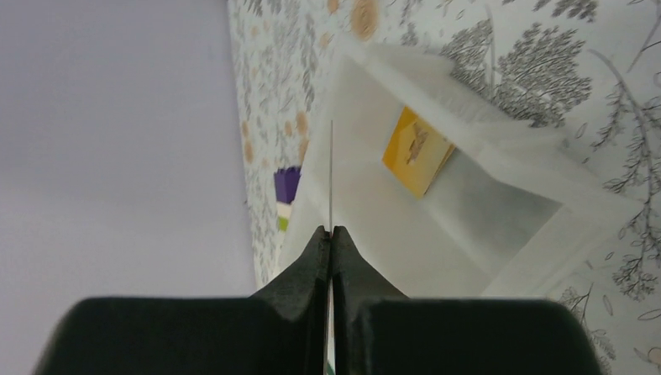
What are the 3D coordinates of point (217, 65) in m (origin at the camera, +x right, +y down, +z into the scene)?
(-0.192, -0.207, 0.618)

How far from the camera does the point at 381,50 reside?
0.23m

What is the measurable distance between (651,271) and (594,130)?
75 millimetres

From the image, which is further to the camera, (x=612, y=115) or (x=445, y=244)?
(x=445, y=244)

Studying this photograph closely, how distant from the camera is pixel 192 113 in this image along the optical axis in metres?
0.60

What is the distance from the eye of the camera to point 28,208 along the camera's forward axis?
1.631 ft

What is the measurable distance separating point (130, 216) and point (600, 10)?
24.01 inches

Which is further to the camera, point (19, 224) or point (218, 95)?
point (218, 95)

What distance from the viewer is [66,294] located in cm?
53.4

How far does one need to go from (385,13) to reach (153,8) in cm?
42.2

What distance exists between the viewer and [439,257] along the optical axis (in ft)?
0.87

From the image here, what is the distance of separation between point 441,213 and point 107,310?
0.880ft

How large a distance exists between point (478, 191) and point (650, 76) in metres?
0.11

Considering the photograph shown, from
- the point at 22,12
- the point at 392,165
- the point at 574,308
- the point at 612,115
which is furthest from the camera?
the point at 22,12

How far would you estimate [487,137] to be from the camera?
163 mm

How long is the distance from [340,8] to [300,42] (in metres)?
0.09

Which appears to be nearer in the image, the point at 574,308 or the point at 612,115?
the point at 612,115

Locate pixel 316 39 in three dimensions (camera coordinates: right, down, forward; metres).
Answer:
(-0.016, -0.162, 0.399)

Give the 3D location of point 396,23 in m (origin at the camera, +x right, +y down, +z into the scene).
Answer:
(0.053, -0.134, 0.296)

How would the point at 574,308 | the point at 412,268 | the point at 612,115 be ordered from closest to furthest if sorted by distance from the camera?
1. the point at 612,115
2. the point at 574,308
3. the point at 412,268

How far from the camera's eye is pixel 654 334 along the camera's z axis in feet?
0.59

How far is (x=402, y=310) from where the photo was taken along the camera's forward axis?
0.03 metres

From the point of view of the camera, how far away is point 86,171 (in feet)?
1.74
